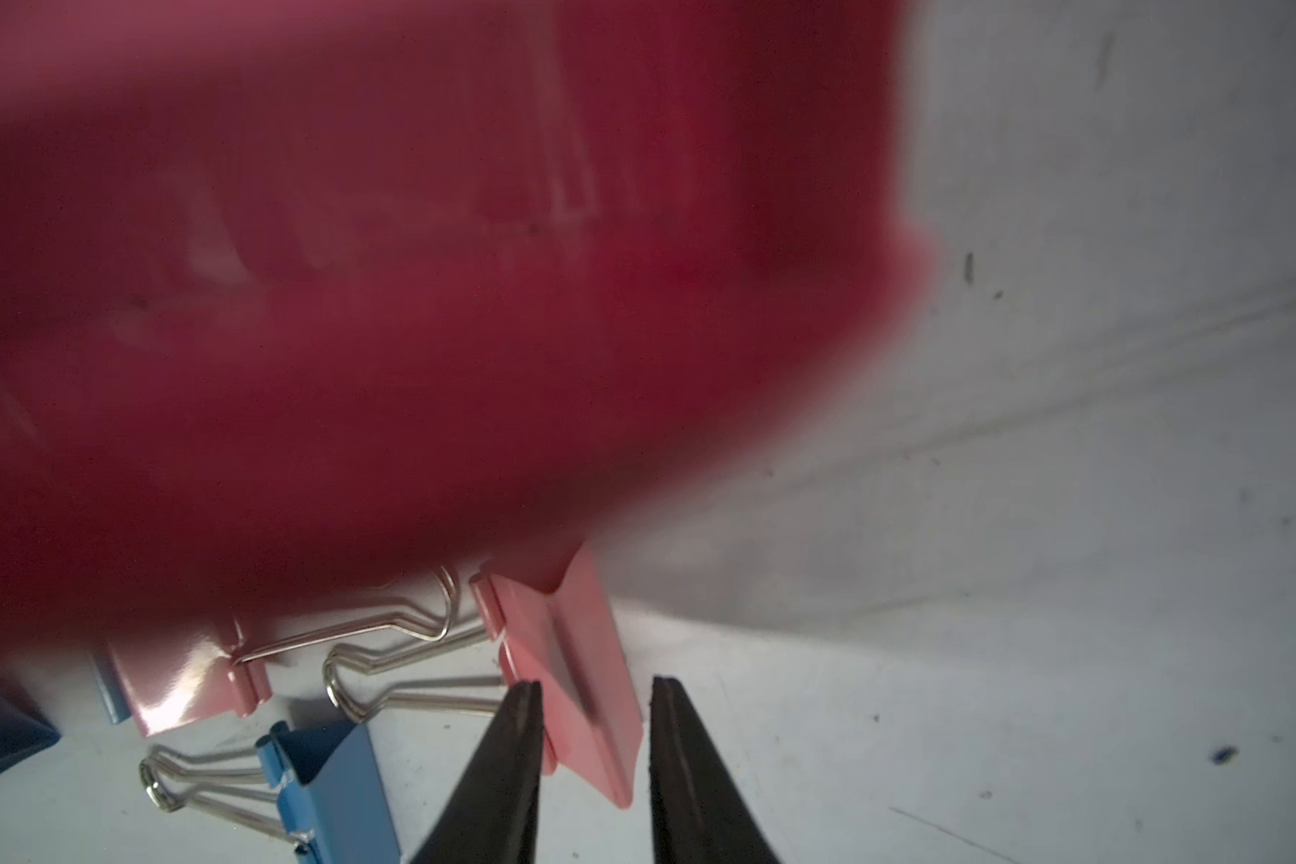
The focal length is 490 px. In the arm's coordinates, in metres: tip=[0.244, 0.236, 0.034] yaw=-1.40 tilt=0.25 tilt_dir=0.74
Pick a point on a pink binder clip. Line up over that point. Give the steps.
Pink binder clip: pixel (565, 641)
Going straight down, the gripper lands at: (609, 656)
Offset right in the picture ~ -0.009 m
Offset up in the picture ~ 0.006 m
Picture right, in the arm's axes = (cos(yaw), sin(yaw)) = (cos(-1.40), sin(-1.40)) = (0.170, -0.985)
Picture up, in the arm's axes = (-sin(yaw), cos(yaw)) = (0.985, 0.170)
Move = offset right * picture right + offset up * picture up = -0.009 * (0.170, -0.985) + 0.006 * (0.985, 0.170) = (0.004, 0.010) m
Target = tip + move = (0.244, 0.236) + (0.004, 0.010) = (0.248, 0.246) m
Length of the move = sqrt(0.004**2 + 0.010**2) = 0.011 m
Lined up before the move (within 0.02 m)? 0.011 < 0.02, so yes
